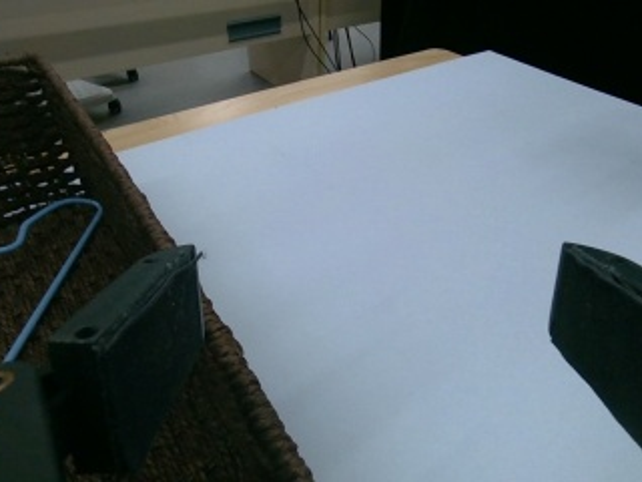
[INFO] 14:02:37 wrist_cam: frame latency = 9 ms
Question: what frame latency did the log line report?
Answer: 9 ms

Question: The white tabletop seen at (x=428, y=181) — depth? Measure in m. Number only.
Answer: 0.402

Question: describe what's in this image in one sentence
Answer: A gripper's two dark jaws are open over a table with a white surface, with a brown woven basket holding a bent blue rod-like object on the left.

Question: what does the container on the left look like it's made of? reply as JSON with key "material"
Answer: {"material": "woven wicker"}

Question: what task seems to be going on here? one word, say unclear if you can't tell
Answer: Unclear

